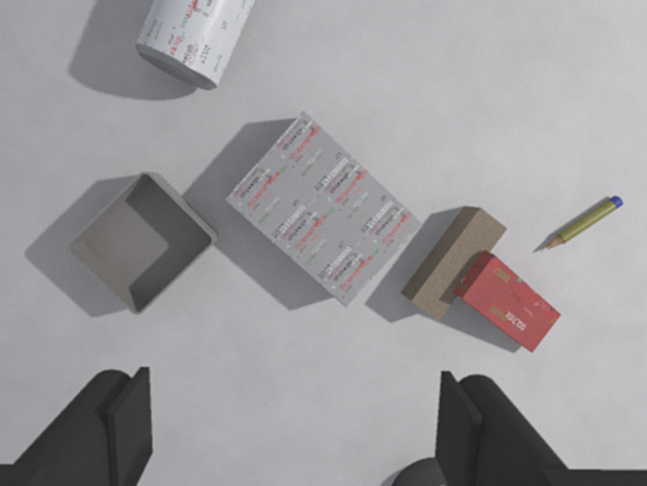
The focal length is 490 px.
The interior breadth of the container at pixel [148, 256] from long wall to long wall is 3.0in.
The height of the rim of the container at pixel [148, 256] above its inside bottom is 1.4in.
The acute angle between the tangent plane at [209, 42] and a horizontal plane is 38 deg.
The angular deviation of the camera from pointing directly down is 10 deg.
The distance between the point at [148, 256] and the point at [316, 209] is 6.1in.
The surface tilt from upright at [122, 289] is 1 deg.
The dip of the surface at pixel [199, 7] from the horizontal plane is 10 deg.
